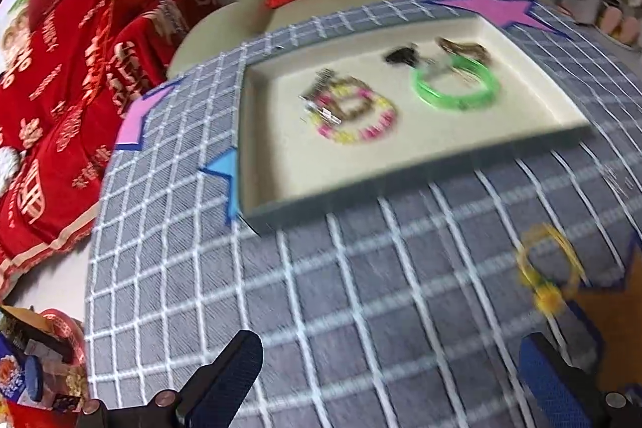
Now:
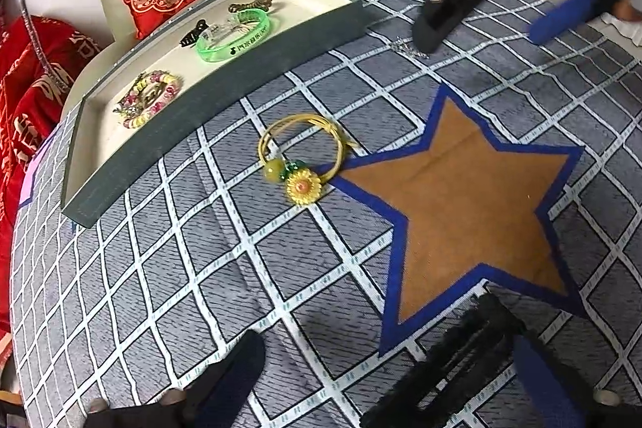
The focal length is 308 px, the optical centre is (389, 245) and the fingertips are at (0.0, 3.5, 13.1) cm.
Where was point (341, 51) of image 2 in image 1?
[564, 158]
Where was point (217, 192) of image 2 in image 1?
[467, 274]
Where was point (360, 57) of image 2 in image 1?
[580, 175]
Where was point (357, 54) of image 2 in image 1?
[577, 169]
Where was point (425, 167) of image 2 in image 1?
[620, 305]
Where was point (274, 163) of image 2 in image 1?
[534, 273]
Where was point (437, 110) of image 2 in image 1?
[631, 256]
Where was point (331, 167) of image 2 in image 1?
[566, 286]
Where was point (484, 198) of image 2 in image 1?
out of view
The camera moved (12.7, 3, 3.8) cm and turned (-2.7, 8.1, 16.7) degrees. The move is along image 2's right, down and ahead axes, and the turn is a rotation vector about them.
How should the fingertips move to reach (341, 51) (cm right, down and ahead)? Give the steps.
Match in image 1: (564, 158)
Lens distortion: too large to triangulate
Estimated depth ~ 20.2 cm
Right of the camera ~ -3.7 cm
Down from the camera ~ -15.0 cm
Offset = (right, down, depth) - fingertips = (-3.7, -15.0, 20.2) - (0.0, 3.5, 13.1) = (-3.7, -18.5, 7.1) cm
Between the fingers? no
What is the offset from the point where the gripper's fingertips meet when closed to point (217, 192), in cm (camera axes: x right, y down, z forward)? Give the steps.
Match in image 1: (467, 274)
Lens distortion: too large to triangulate
Estimated depth ~ 16.1 cm
Right of the camera ~ -10.2 cm
Down from the camera ~ -3.1 cm
Offset = (right, down, depth) - fingertips = (-10.2, -3.1, 16.1) - (0.0, 3.5, 13.1) = (-10.2, -6.6, 3.0) cm
Between the fingers? no
